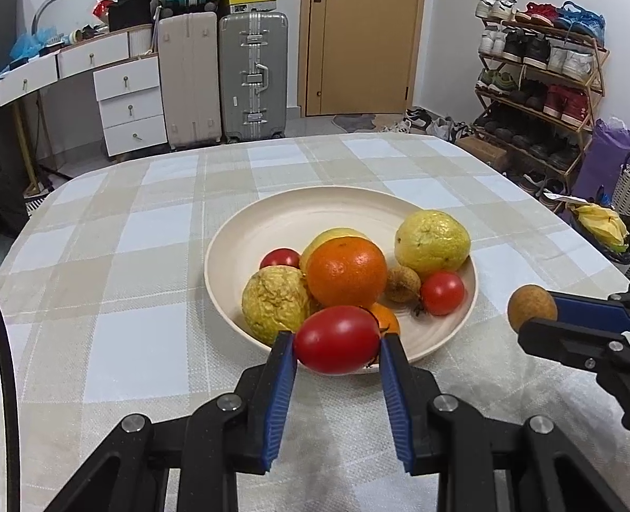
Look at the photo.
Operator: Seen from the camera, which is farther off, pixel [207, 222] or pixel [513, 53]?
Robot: pixel [513, 53]
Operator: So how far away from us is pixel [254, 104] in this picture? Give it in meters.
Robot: 1.84 metres
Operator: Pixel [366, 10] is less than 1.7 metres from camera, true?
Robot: no
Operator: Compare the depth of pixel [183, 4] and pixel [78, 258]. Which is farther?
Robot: pixel [183, 4]
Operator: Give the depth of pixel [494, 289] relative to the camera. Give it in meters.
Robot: 0.24 metres
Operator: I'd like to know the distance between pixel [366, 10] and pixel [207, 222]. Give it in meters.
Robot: 3.06 metres
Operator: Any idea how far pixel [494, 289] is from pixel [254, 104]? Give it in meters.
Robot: 1.95 metres
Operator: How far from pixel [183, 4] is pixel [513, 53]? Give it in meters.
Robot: 1.99 metres
